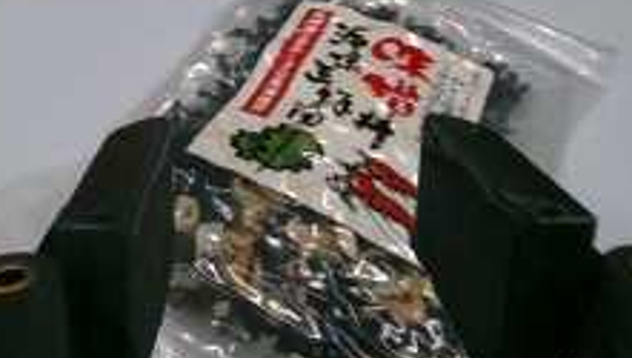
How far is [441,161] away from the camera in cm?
9.3

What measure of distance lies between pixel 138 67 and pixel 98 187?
0.229 m

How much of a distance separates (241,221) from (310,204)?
0.026 metres

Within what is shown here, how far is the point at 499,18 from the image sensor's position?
34.4 cm

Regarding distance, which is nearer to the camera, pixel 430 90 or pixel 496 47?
pixel 430 90

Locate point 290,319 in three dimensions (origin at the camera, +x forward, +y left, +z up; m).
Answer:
(0.213, 0.009, -0.046)

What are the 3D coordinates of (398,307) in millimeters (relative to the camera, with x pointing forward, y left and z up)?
(222, -27, -43)

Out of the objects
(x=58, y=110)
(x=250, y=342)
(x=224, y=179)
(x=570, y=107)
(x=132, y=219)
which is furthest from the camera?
(x=570, y=107)

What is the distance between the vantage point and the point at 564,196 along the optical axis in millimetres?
79

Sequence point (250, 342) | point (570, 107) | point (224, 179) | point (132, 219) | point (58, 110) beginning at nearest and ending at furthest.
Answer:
1. point (132, 219)
2. point (250, 342)
3. point (224, 179)
4. point (58, 110)
5. point (570, 107)

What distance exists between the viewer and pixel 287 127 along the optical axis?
25.4 cm

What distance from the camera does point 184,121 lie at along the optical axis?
0.828ft

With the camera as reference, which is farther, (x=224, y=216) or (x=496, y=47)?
(x=496, y=47)

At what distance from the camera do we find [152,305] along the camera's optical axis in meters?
0.083

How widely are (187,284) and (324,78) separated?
0.113 m

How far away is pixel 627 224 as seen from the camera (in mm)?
289

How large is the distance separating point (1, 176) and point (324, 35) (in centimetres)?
15.8

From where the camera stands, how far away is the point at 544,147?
0.300 meters

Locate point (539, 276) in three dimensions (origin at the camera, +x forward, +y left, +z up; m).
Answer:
(0.077, -0.025, -0.011)

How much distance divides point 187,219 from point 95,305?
6.02 inches

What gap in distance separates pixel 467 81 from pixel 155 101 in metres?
0.144

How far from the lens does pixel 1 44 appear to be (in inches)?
11.23

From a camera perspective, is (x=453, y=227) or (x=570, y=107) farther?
(x=570, y=107)
